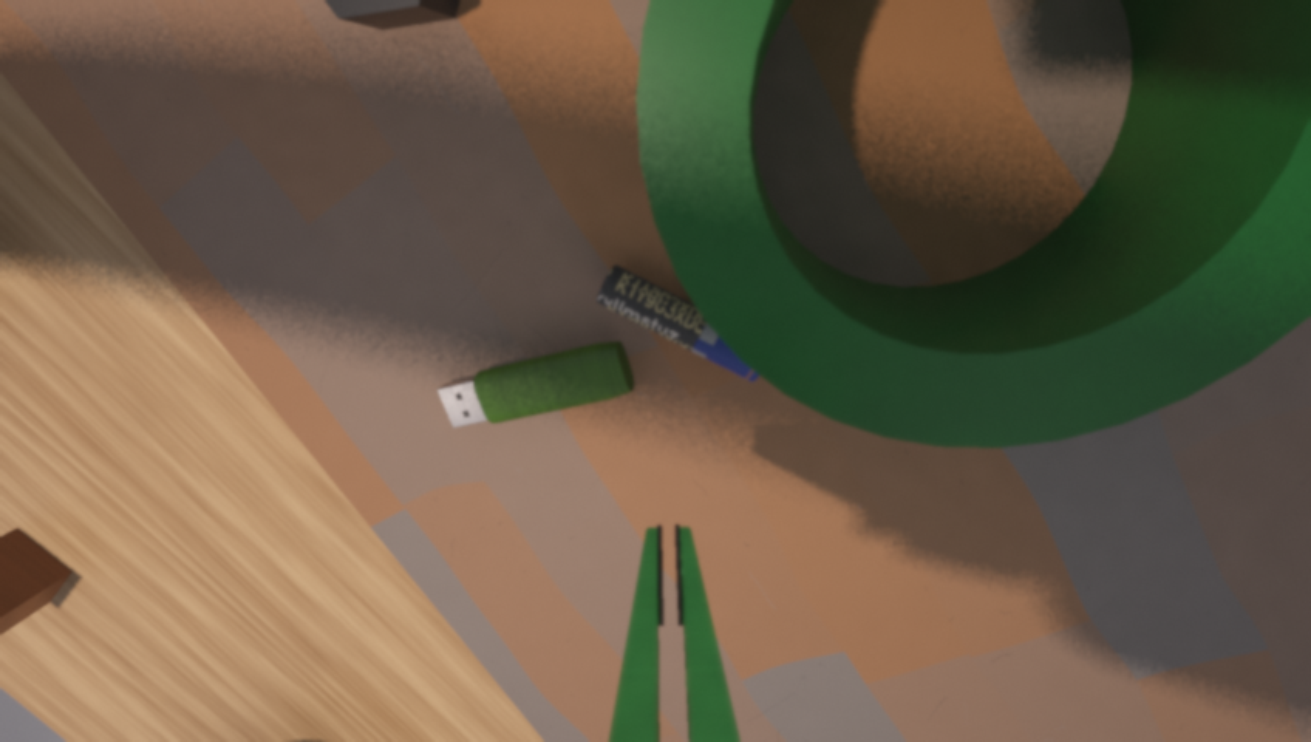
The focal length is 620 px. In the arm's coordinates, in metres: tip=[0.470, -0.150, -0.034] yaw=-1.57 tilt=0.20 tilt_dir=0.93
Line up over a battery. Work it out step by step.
Battery: pixel (668, 317)
Where the gripper would land: (692, 435)
Offset right in the image ≈ -0.005 m
Offset up in the image ≈ 0.037 m
Image right, in the arm's axes = (cos(yaw), sin(yaw)) = (cos(-1.57), sin(-1.57)) = (0.001, -1.000)
Image up, in the arm's axes = (-sin(yaw), cos(yaw)) = (1.000, 0.001)
Move = offset right · image right + offset up · image up = -0.005 · (0.001, -1.000) + 0.037 · (1.000, 0.001) = (0.037, 0.005) m
Goal = tip + move = (0.470, -0.150) + (0.037, 0.005) = (0.507, -0.145) m
Length of the move = √(0.037² + 0.005²) = 0.037 m
Already lined up (within 0.02 m)? 0.037 ≥ 0.02, so no
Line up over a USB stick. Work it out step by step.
USB stick: pixel (540, 385)
Where the gripper would land: (692, 435)
Offset right in the image ≈ -0.039 m
Offset up in the image ≈ 0.017 m
Image right, in the arm's axes = (cos(yaw), sin(yaw)) = (cos(-1.57), sin(-1.57)) = (0.001, -1.000)
Image up, in the arm's axes = (-sin(yaw), cos(yaw)) = (1.000, 0.001)
Move = offset right · image right + offset up · image up = -0.039 · (0.001, -1.000) + 0.017 · (1.000, 0.001) = (0.017, 0.039) m
Goal = tip + move = (0.470, -0.150) + (0.017, 0.039) = (0.487, -0.111) m
Length of the move = √(0.017² + 0.039²) = 0.043 m
Already lined up (within 0.02 m)? 0.043 ≥ 0.02, so no
